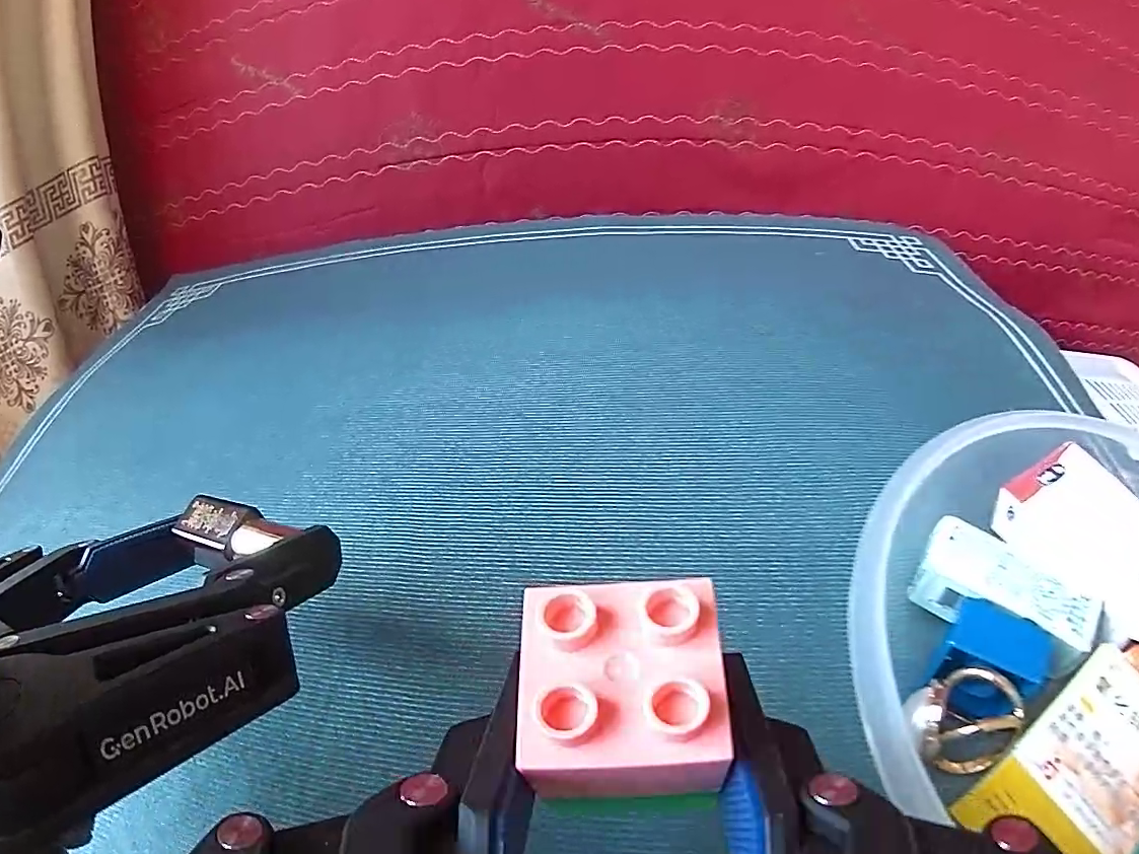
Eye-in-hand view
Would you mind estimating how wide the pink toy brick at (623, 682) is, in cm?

around 3.1 centimeters

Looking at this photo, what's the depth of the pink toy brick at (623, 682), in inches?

around 3.6 inches

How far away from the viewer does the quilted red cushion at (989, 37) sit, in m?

around 0.439 meters

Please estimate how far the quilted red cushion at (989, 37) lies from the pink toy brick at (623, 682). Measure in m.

around 0.756 meters

